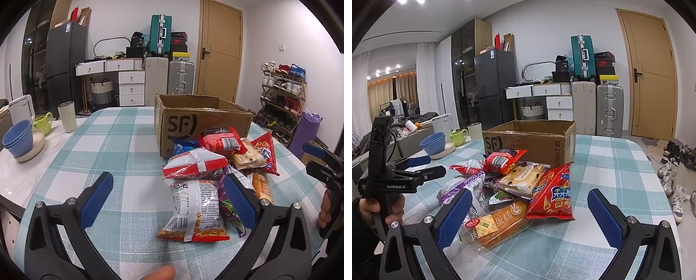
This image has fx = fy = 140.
[INFO] pixel (445, 234) z distance from camera (inches): 2.3
[INFO] how much farther the red crisp bag at (554, 196) is than pixel (548, 270) (inches): 2.7
[INFO] the cake bar at (496, 226) distance to camera (inches): 7.0
